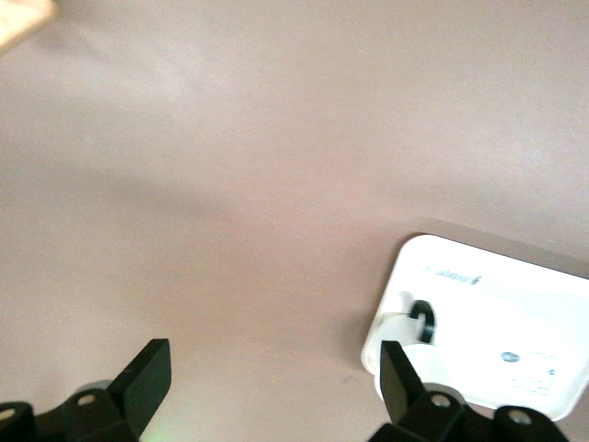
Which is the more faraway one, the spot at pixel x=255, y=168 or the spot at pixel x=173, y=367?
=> the spot at pixel x=173, y=367
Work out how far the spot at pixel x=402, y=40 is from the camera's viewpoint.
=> 416 mm
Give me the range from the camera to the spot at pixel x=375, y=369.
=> 510 mm
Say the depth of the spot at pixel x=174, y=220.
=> 492 mm
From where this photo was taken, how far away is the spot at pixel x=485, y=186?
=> 449 mm
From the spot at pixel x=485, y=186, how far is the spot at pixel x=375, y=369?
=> 292 mm
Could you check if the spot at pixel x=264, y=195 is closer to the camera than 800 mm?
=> yes
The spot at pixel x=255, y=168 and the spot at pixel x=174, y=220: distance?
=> 136 mm
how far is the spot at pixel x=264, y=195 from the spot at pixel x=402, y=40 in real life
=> 250 mm
